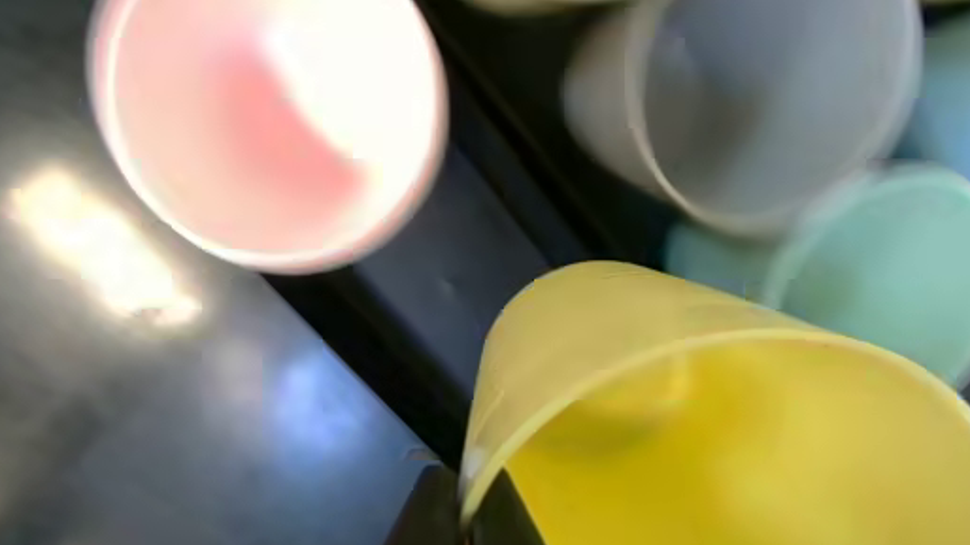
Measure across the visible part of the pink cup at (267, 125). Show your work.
Real span ≈ 7.7 cm
Opposite edges: (100, 125), (444, 125)
Apparent span = 444 - 100 = 344 px
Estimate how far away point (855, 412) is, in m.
0.11
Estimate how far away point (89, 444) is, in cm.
23.9
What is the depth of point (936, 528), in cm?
9.8
